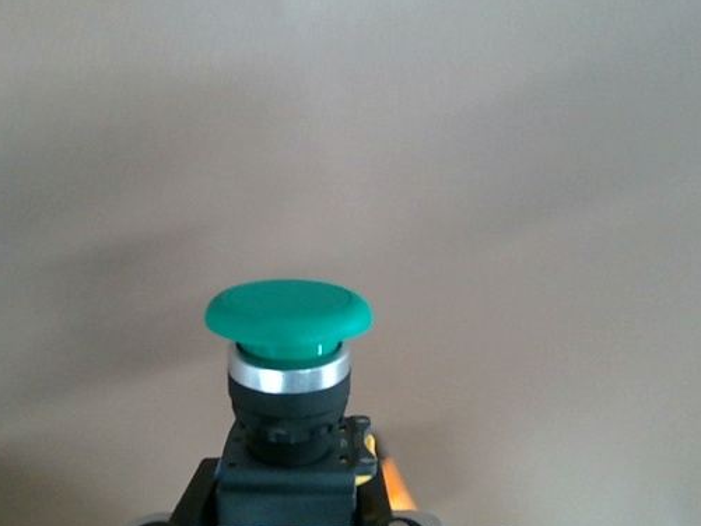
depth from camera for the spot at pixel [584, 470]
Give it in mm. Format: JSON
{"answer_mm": 440}

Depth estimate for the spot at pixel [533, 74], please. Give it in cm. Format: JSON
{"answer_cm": 30.6}

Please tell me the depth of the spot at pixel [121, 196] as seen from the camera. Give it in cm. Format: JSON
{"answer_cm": 27.8}

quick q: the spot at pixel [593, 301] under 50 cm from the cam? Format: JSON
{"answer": true}

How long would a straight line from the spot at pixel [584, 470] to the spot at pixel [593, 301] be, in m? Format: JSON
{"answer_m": 0.159}

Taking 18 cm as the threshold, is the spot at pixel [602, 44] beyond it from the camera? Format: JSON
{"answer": true}

